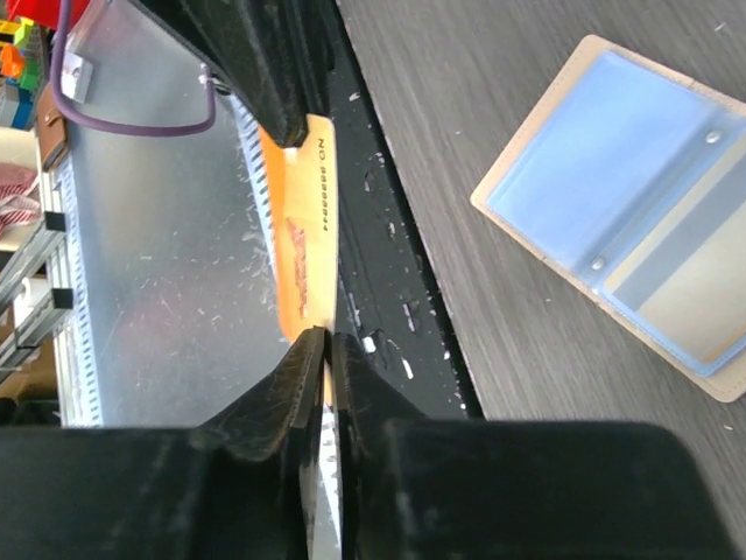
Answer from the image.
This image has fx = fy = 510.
Prompt: Could you work out how far sideways the hand has to go to line up with the card holder at (653, 183)? In cm, please.
Response: 15.1 cm right

Prompt: How far does the hand have to reach forward to get level with the card holder at (653, 183)? In cm, please.
Response: About 10.2 cm

